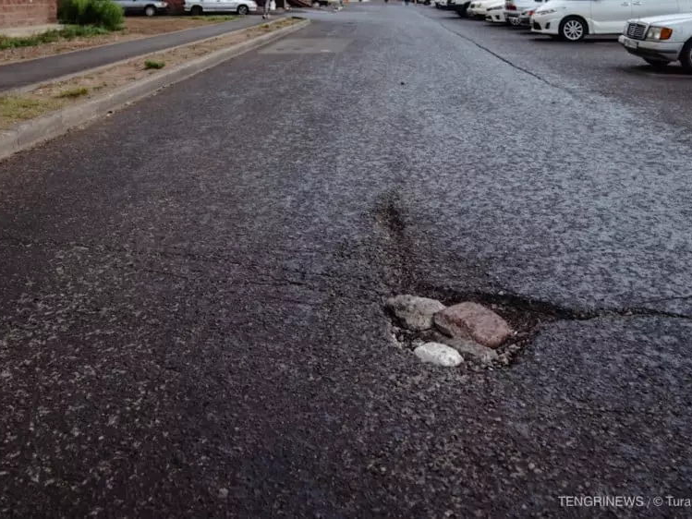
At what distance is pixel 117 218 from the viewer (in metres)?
4.13

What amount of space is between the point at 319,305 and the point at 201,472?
1.14 m

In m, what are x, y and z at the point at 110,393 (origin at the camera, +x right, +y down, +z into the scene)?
(-0.83, 0.47, 2.33)

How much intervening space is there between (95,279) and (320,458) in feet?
5.82

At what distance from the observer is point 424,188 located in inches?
186

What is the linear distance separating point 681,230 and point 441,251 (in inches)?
58.1

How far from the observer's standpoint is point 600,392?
2352mm

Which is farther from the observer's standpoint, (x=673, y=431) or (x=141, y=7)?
(x=141, y=7)

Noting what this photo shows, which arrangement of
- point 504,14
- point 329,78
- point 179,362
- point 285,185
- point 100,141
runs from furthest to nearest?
point 504,14 → point 329,78 → point 100,141 → point 285,185 → point 179,362

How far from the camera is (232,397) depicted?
2310 millimetres

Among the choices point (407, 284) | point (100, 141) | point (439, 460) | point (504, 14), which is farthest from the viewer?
point (504, 14)

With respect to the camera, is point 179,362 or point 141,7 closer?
point 179,362

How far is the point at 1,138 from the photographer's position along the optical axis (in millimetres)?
5800

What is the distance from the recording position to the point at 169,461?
2001 mm

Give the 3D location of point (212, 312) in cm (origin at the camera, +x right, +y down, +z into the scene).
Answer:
(-58, 23, 291)

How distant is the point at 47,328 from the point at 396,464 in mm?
1651

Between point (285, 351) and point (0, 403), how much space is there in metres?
1.02

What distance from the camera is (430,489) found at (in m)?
1.89

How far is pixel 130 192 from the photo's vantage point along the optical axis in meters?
4.68

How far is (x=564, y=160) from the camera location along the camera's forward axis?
216 inches

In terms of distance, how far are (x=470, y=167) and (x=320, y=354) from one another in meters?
3.08

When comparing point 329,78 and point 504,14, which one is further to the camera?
point 504,14

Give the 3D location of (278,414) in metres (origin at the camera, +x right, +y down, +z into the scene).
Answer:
(-0.22, 0.51, 2.22)
